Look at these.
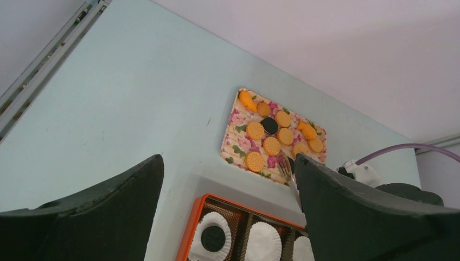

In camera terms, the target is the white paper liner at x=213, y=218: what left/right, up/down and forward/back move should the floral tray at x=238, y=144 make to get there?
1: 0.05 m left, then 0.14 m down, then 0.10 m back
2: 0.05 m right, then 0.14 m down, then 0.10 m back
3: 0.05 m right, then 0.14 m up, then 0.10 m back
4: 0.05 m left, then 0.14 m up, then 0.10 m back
1: 0.05 m left, then 0.14 m down, then 0.10 m back
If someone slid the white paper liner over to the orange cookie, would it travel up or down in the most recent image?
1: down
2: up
2: up
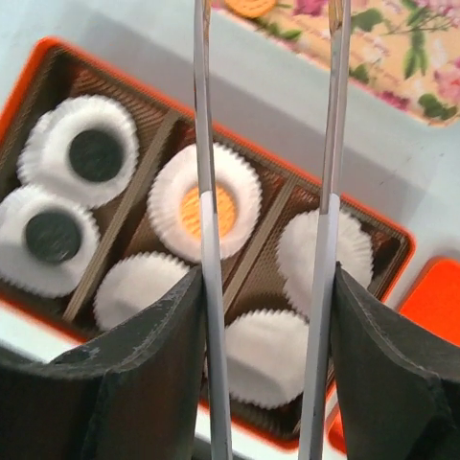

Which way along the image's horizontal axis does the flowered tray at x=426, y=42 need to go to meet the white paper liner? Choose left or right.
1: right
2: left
2: left
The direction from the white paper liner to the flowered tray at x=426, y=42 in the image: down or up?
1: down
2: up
2: up
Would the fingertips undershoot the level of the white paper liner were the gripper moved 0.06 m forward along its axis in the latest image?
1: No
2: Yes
2: Yes
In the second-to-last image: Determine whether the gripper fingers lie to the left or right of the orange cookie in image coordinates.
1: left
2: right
1: left
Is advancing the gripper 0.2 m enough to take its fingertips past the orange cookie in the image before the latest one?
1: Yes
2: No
2: No
